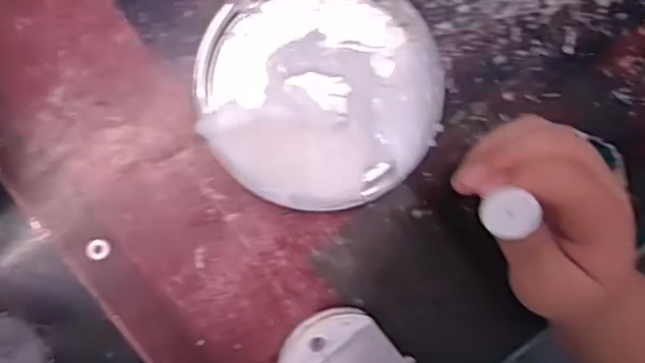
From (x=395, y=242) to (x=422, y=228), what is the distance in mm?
17

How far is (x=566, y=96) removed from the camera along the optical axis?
360 millimetres

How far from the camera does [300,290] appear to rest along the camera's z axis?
1.094 ft

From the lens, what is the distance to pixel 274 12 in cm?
33.2

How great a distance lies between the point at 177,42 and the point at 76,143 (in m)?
0.076

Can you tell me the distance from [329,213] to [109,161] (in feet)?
0.397

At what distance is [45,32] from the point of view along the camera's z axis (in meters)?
0.313

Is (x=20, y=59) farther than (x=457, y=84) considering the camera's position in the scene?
No

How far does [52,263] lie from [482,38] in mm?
266

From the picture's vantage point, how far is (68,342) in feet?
1.040

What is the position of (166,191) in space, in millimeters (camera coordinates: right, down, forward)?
(-84, 5, 323)

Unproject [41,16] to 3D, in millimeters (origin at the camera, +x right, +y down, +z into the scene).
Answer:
(-149, -88, 313)

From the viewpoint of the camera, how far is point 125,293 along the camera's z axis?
31.9 centimetres

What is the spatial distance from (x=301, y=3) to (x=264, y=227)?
0.124 meters

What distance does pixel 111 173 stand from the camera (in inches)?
12.55

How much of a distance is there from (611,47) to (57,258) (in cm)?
33.2

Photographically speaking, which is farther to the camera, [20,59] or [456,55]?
[456,55]

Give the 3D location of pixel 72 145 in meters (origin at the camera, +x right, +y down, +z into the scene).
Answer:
(-0.133, -0.019, 0.316)

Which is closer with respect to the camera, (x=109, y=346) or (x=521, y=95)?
(x=109, y=346)

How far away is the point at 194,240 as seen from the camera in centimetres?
32.6

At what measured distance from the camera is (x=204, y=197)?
0.326 metres
